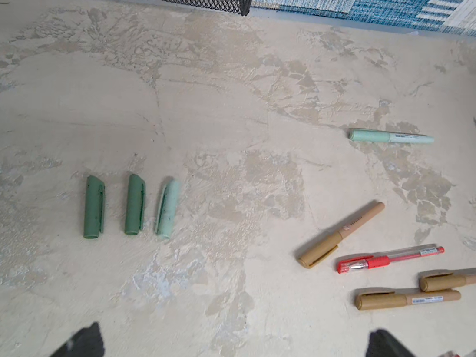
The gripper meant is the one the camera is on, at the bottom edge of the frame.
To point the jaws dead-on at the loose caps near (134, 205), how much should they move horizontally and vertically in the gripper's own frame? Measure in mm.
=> It's 95 millimeters left and 63 millimeters down.
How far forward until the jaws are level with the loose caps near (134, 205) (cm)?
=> Roughly 18.8 centimeters.
